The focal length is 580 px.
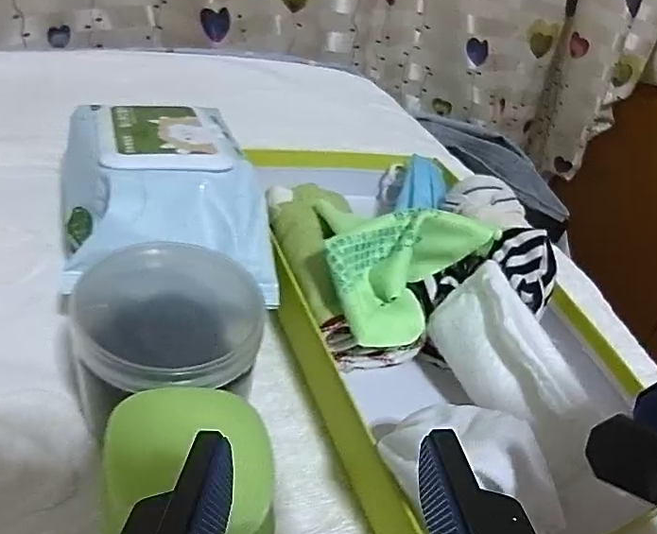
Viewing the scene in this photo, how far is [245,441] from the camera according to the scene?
0.157 meters

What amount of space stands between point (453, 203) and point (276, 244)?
0.366 ft

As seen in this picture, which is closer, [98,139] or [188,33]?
[98,139]

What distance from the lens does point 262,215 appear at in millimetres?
261

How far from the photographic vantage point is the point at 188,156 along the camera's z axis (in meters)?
0.256

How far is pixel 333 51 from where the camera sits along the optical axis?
0.830 metres

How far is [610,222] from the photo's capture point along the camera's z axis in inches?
41.67

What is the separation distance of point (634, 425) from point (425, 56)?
90.3 centimetres

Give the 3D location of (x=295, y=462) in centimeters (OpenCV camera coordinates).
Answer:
(-1.3, 7.7, 22.2)

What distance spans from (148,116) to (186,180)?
7.0 centimetres

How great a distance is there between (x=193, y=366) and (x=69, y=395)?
0.273ft

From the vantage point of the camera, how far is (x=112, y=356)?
17.0 centimetres

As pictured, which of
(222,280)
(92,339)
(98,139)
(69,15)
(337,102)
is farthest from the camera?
(69,15)

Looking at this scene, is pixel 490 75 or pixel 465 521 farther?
pixel 490 75

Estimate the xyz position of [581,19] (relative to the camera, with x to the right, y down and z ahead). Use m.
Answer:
(0.449, -0.444, 0.901)

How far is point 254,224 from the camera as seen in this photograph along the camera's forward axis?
25.9cm

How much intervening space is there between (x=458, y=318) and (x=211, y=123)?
16.8 centimetres

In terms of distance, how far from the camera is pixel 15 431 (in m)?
0.198

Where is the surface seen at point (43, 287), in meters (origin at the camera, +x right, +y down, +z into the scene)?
(-0.141, 0.009, 0.265)

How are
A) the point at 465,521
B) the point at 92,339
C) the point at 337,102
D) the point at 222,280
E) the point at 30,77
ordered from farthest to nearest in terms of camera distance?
the point at 337,102 > the point at 30,77 > the point at 222,280 > the point at 92,339 > the point at 465,521

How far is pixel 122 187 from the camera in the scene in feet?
0.763
